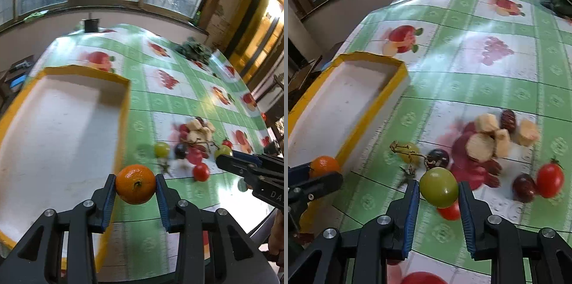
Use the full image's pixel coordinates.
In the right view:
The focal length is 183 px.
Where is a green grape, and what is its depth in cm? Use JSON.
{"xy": [439, 187], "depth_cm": 10.9}
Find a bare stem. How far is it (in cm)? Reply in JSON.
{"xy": [395, 148], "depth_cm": 22.5}
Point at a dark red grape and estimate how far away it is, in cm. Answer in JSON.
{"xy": [523, 187], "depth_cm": 15.3}
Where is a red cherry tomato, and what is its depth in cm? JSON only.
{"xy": [550, 180], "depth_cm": 14.6}
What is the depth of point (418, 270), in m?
0.16
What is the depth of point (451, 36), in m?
0.33
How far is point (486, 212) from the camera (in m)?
0.09
